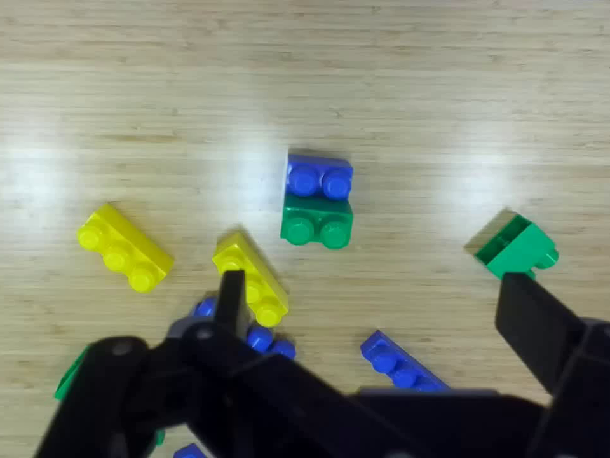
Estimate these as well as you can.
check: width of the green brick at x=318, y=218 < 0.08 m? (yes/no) Yes
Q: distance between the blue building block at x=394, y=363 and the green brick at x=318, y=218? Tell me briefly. That's roughly 0.215 m.
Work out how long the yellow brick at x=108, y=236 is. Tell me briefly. Looks like 0.093 m.
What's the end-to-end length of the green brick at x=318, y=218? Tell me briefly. Roughly 0.060 m.
